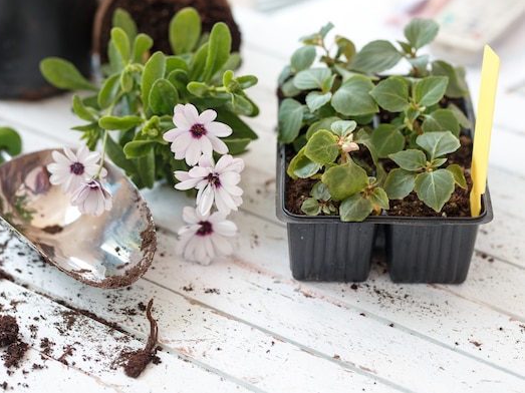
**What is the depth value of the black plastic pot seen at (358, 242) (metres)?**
about 0.849 metres

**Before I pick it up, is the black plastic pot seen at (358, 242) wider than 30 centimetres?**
no

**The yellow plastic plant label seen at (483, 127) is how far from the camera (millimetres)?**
about 823 millimetres

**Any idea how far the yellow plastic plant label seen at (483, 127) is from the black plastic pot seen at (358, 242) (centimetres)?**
about 10.7 centimetres

